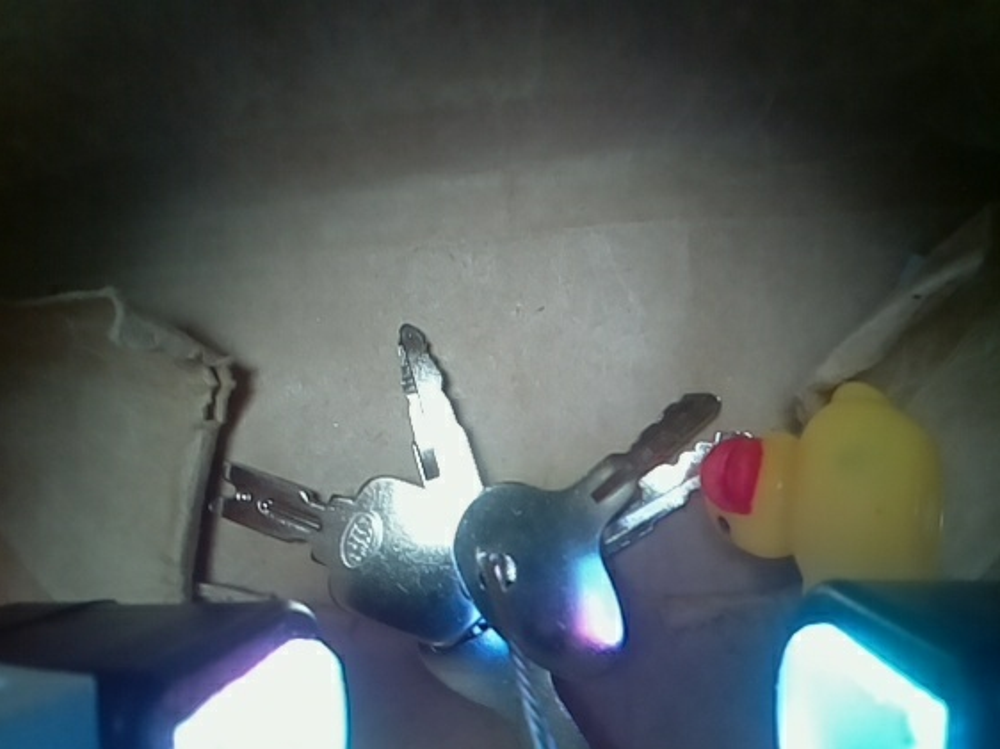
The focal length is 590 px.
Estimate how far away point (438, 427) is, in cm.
9.8
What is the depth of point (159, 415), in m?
0.099
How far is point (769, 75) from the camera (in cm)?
9.0
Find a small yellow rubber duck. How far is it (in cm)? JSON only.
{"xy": [846, 497], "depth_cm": 7.1}
